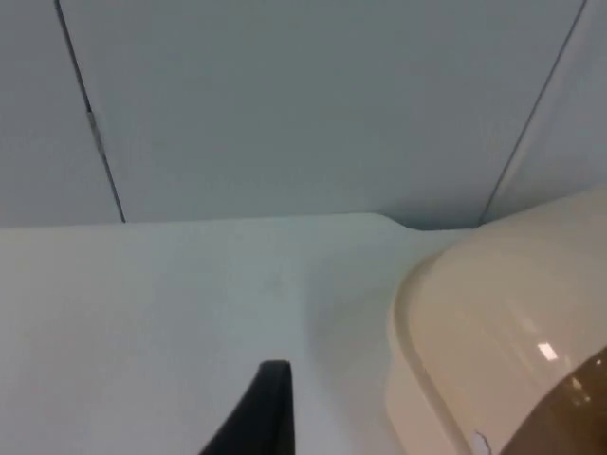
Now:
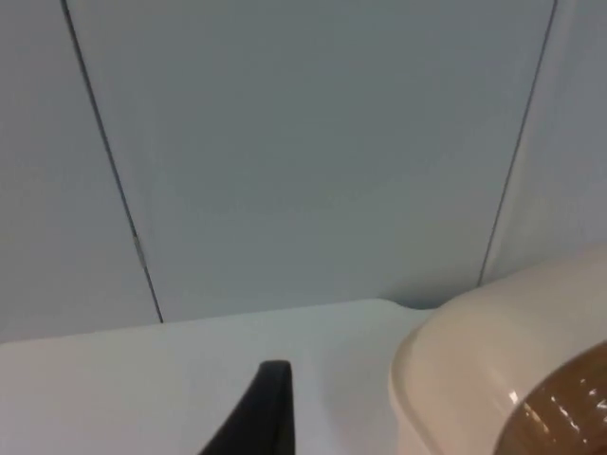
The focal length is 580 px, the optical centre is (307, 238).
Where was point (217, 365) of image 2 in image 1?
[184, 274]
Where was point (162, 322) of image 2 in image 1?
[125, 222]
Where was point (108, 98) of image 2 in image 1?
out of view
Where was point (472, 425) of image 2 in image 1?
[495, 386]
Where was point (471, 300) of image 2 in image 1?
[508, 233]
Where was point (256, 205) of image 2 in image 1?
[243, 87]
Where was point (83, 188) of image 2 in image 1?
[22, 41]
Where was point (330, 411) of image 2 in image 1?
[310, 337]
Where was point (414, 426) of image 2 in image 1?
[416, 373]
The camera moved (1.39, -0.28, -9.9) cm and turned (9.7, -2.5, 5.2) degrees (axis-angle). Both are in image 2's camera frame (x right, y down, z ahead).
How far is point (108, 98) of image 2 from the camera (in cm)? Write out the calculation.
Match in image 1: out of view, so can't triangulate
Depth ≈ 49.1 cm
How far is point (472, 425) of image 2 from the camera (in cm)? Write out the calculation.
Match in image 1: (495, 386)
Lens distortion: small
Without the rotation = (495, 386) rotated by (-9.7, 2.5, -5.2) degrees = (554, 479)
Shift in x = 554 − 472 = 82 px
Pixels from centre = 554 − 307 = 247 px
Depth = (focal length × move right − pixels from centre × move ahead) ÷ shift = (580 × 1.39 − 247 × (-9.9)) ÷ 82 = (806.2 − (-2445.3)) ÷ 82 = 3251.5 ÷ 82 = 39.7 cm
